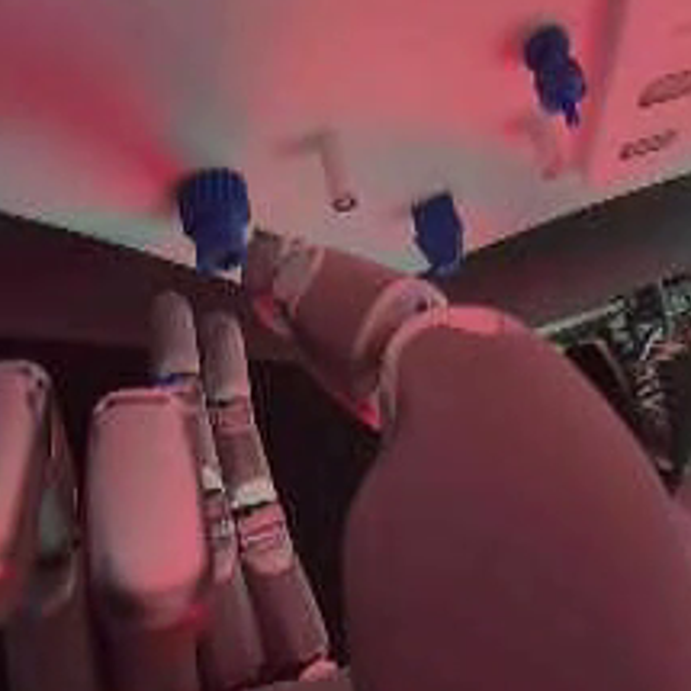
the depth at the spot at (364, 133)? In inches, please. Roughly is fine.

5 in

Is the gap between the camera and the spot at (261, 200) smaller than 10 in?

yes

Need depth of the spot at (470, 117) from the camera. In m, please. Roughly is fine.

0.13 m

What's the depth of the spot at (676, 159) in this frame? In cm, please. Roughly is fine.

17 cm

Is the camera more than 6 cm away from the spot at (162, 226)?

yes

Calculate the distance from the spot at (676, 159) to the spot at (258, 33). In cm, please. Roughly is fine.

20 cm

